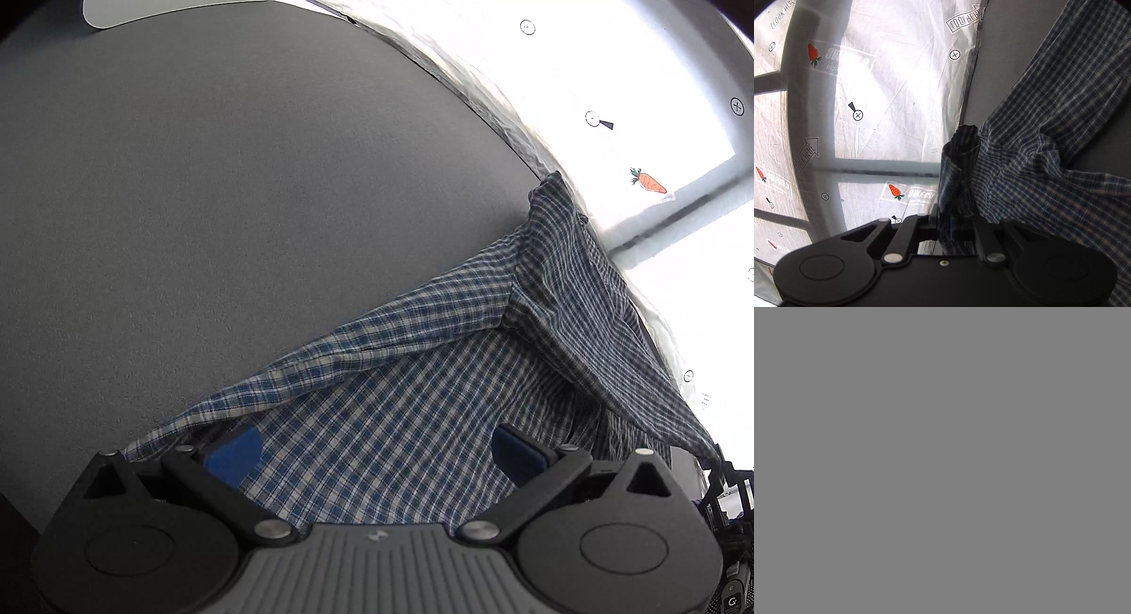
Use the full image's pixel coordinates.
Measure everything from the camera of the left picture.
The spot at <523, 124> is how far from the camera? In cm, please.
Maybe 49.9 cm.
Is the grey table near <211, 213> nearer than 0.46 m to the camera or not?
Yes
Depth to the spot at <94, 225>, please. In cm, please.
16.3 cm.
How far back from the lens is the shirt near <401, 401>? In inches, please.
Depth: 9.1 in.
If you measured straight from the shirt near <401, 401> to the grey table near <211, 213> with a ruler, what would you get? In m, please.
Roughly 0.178 m.
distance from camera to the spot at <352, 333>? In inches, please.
Looks like 8.6 in.
